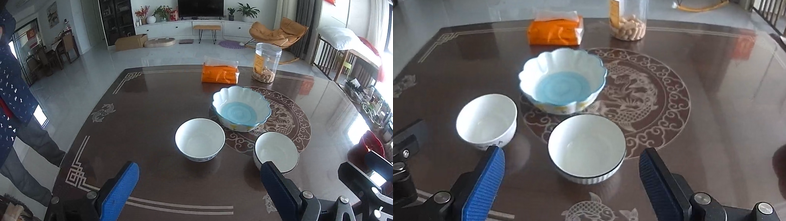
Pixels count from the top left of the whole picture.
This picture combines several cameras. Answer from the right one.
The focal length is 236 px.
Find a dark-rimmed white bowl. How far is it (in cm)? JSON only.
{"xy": [587, 147], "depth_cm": 36.2}
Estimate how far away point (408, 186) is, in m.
0.088
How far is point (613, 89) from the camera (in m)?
0.496
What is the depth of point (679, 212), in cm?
7.3
